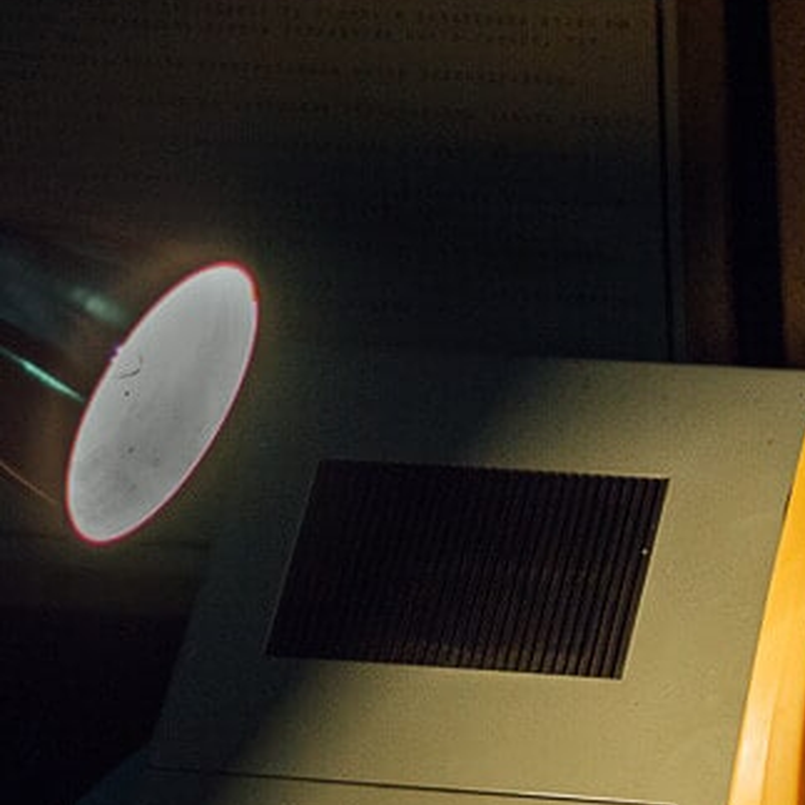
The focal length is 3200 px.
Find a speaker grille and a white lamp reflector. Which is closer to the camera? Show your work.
Speaker grille: pixel (469, 566), depth ≈ 132.6 cm
White lamp reflector: pixel (160, 402), depth ≈ 120.0 cm
Compare the depths: 120.0 < 132.6
Closer: white lamp reflector
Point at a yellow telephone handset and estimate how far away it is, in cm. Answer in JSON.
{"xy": [801, 666], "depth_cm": 119.2}
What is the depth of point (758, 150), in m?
1.372
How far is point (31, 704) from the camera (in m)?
1.495
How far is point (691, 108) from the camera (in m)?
1.365
